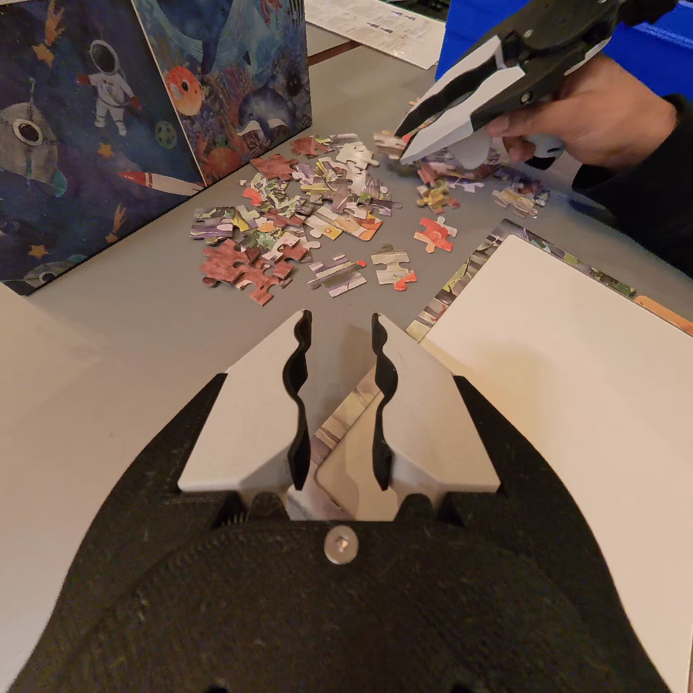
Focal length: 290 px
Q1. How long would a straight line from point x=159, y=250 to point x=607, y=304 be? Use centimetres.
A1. 35.6 cm

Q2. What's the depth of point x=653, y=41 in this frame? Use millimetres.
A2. 275 mm

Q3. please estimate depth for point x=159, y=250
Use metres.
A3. 0.213 m

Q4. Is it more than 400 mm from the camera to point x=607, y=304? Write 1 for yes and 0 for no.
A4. 0

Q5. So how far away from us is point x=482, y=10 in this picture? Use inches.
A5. 13.1 in

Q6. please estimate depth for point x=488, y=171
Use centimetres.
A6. 31.3 cm

